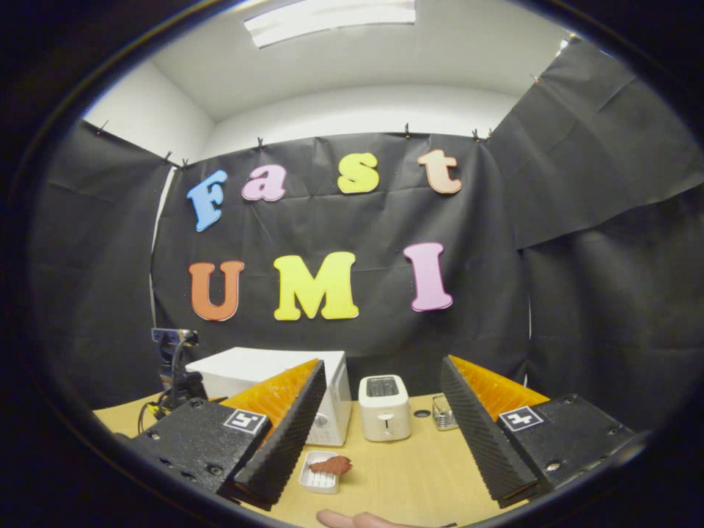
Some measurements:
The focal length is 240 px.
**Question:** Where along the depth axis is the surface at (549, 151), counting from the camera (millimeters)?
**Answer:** Depth: 549 mm.

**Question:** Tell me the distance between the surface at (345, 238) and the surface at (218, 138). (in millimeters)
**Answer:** That's roughly 1665 mm.

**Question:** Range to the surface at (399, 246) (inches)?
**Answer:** The surface at (399, 246) sits about 38.5 in away.

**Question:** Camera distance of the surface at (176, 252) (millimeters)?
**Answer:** Around 937 mm.

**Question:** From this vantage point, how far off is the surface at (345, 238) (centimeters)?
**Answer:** About 101.4 cm.

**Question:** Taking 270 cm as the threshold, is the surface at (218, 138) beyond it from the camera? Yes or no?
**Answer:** No

